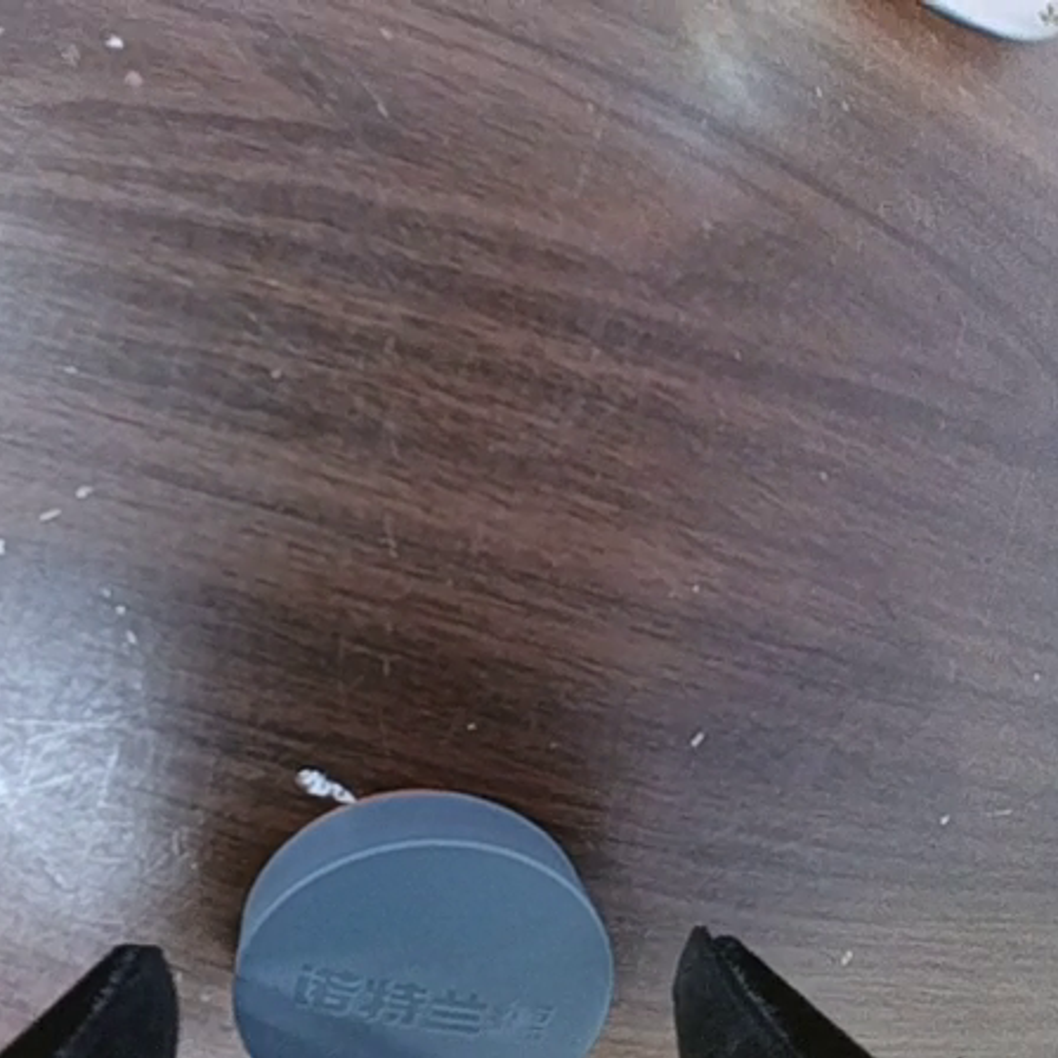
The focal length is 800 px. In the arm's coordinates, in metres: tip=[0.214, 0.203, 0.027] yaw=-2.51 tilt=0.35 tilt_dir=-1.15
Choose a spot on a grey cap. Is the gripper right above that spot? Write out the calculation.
Grey cap: at (426, 974)
Where the gripper would land: (425, 984)
Gap right in the image ≈ 0.000 m
Gap up in the image ≈ 0.001 m
Image right, in the arm's axes = (cos(yaw), sin(yaw)) = (cos(-2.51), sin(-2.51)) = (-0.807, -0.590)
Image up, in the arm's axes = (-sin(yaw), cos(yaw)) = (0.590, -0.807)
Move = gap right × image right + gap up × image up = 0.000 × (-0.807, -0.590) + 0.001 × (0.590, -0.807) = (0.001, -0.001) m
Target = tip + move = (0.214, 0.203) + (0.001, -0.001) = (0.215, 0.202) m
Distance to move = √(0.001² + (-0.001)²) = 0.001 m
Lined up (within 0.02 m)? 0.001 < 0.02, so yes
